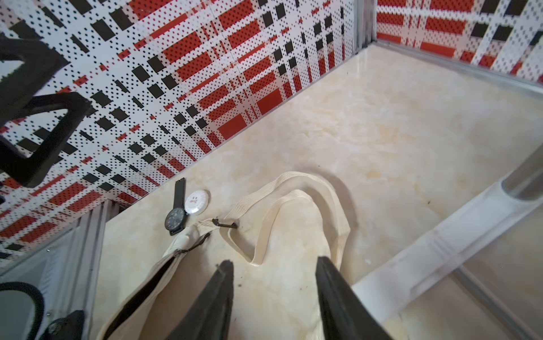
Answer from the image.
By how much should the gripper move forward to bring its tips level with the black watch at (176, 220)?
The black watch at (176, 220) is 19.6 centimeters ahead.

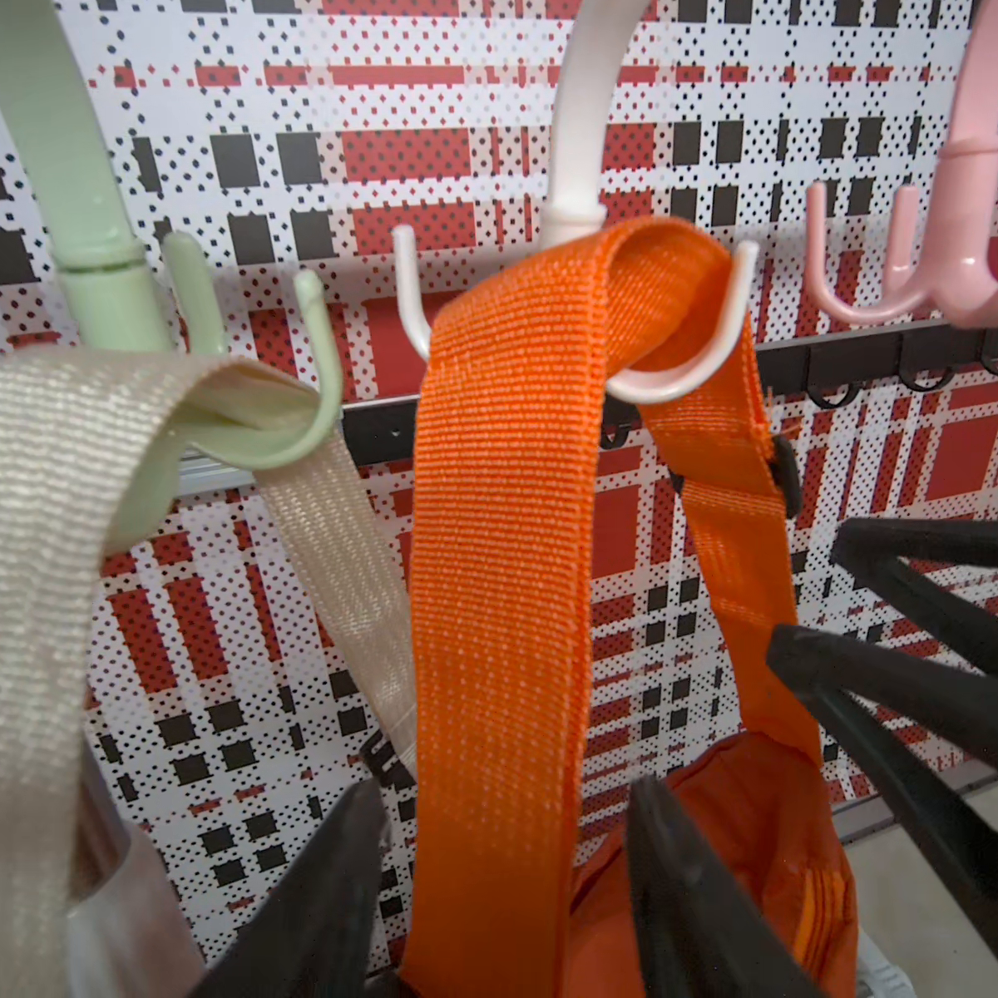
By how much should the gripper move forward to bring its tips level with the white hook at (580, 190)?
The white hook at (580, 190) is 7.2 centimeters ahead.

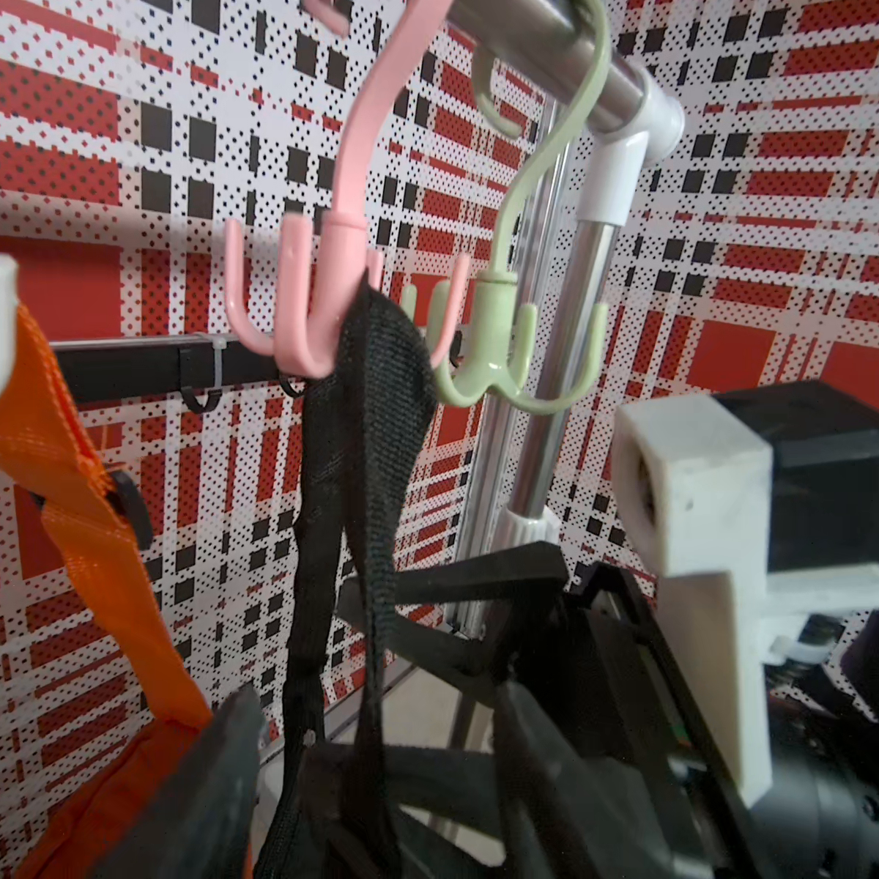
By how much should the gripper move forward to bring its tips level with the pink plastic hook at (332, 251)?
The pink plastic hook at (332, 251) is 6.4 centimeters ahead.

